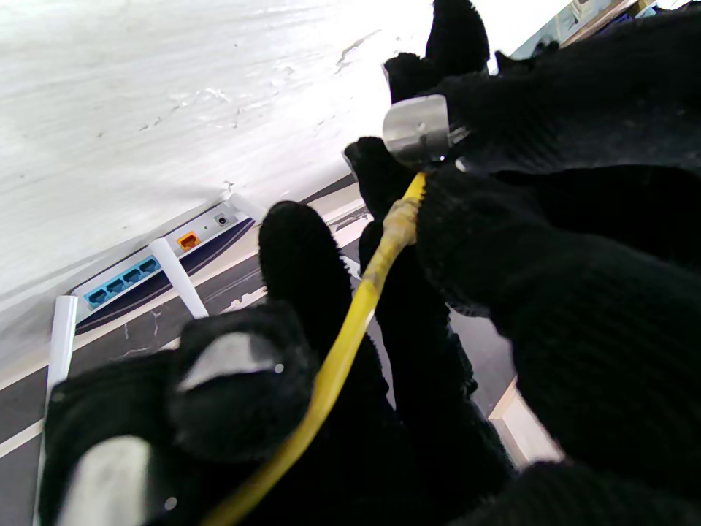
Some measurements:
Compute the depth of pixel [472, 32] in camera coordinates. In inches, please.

4.8 in

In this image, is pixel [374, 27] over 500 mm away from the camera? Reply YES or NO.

NO

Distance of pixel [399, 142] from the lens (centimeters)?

9.6 cm

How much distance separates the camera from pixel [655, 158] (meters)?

0.075 m

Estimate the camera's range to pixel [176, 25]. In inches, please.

5.9 in

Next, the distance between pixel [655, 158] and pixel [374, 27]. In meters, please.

0.224 m

